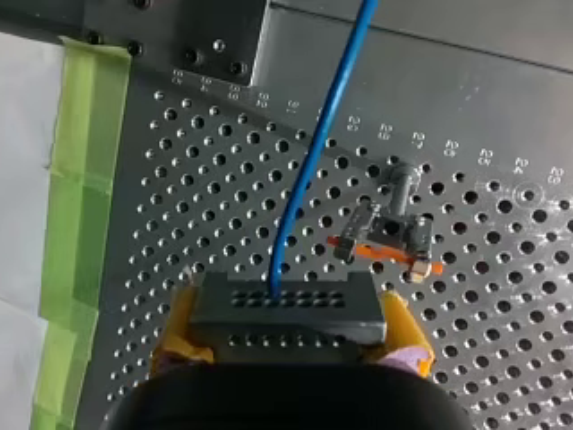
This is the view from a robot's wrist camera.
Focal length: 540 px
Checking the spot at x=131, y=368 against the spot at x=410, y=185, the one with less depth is the spot at x=410, y=185.
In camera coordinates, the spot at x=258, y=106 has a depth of 34.8 cm.
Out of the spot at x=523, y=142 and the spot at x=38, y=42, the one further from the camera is the spot at x=38, y=42.
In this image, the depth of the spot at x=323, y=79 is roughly 33.4 cm.
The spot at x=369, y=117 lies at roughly 33.2 cm from the camera.
